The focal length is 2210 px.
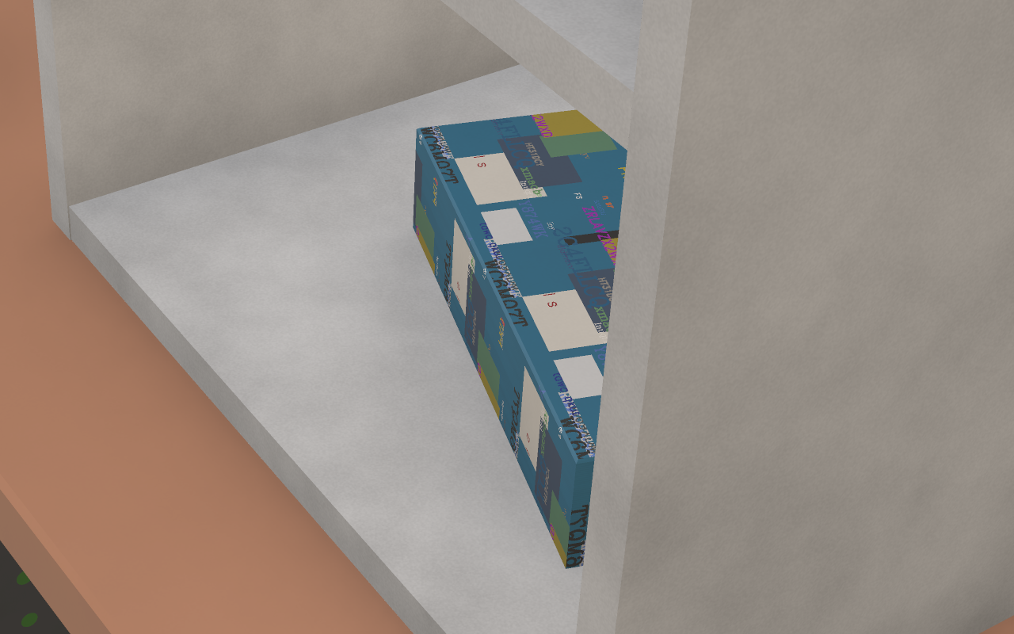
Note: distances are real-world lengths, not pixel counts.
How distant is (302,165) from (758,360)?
295mm

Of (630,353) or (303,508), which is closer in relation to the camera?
(630,353)

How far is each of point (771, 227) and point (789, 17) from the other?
49mm

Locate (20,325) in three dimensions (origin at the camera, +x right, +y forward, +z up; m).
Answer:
(-0.148, 0.673, -0.003)

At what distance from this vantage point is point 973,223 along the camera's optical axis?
18.81 inches

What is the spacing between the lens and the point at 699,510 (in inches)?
18.76

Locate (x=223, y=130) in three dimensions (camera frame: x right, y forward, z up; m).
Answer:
(-0.092, 0.716, 0.061)

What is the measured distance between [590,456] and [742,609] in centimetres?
6.7

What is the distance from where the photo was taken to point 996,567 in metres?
0.57

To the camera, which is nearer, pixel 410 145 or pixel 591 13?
pixel 591 13

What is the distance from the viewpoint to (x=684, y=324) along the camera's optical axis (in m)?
0.44

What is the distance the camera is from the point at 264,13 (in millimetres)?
699

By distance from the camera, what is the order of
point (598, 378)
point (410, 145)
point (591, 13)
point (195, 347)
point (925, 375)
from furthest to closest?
point (410, 145) > point (195, 347) > point (598, 378) > point (925, 375) > point (591, 13)

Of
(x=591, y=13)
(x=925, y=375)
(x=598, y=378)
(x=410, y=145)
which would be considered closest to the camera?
(x=591, y=13)

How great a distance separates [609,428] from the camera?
45.7 centimetres

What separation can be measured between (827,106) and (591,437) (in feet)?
0.53

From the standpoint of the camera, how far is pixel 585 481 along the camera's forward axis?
56.1 centimetres

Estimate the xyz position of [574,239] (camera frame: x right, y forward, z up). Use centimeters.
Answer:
(1.9, 63.1, 2.2)

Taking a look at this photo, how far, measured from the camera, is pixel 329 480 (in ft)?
1.98

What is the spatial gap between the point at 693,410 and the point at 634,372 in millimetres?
20

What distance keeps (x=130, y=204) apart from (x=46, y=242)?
32 mm

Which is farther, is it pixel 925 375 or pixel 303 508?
pixel 303 508

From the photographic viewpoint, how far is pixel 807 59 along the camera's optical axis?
414 mm
